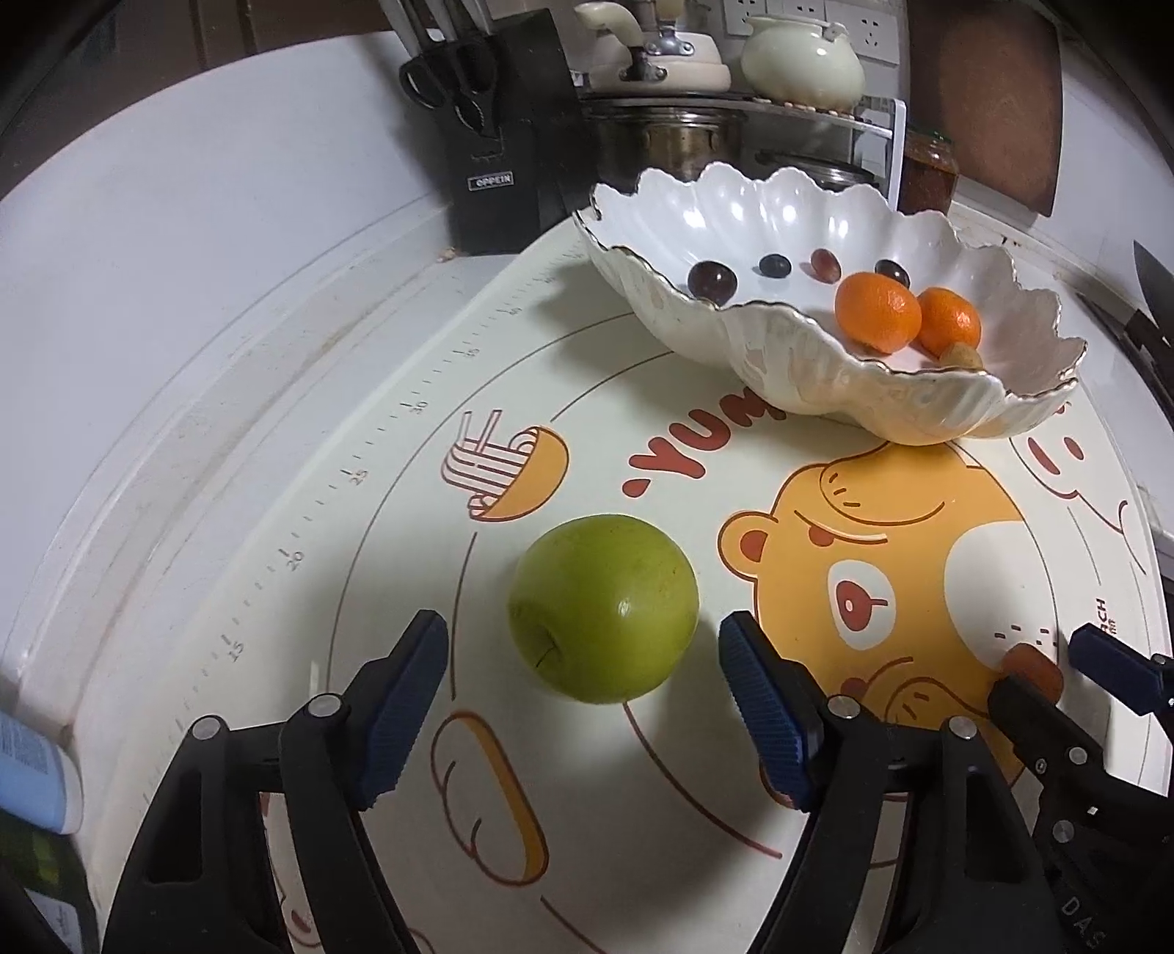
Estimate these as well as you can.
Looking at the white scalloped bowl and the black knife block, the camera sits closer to the white scalloped bowl.
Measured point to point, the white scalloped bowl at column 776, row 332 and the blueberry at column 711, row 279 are thirteen centimetres apart.
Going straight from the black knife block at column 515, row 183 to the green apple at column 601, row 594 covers thirty-five centimetres.
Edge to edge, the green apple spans five centimetres.
